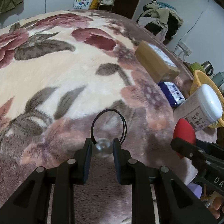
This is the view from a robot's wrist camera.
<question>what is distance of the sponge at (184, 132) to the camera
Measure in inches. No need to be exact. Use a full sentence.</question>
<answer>Relative to the camera, the sponge at (184, 132) sits at a depth of 5 in.</answer>
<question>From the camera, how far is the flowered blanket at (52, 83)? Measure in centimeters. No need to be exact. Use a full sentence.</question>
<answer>From the viewpoint of this photo, the flowered blanket at (52, 83) is 22 cm away.</answer>
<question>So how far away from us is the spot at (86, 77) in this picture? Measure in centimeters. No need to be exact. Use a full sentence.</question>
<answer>The spot at (86, 77) sits 26 cm from the camera.</answer>
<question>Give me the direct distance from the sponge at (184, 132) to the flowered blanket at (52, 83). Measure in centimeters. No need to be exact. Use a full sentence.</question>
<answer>The sponge at (184, 132) and the flowered blanket at (52, 83) are 28 cm apart.</answer>
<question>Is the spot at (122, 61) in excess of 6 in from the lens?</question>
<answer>yep</answer>
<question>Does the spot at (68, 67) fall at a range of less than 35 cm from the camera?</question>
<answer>yep</answer>
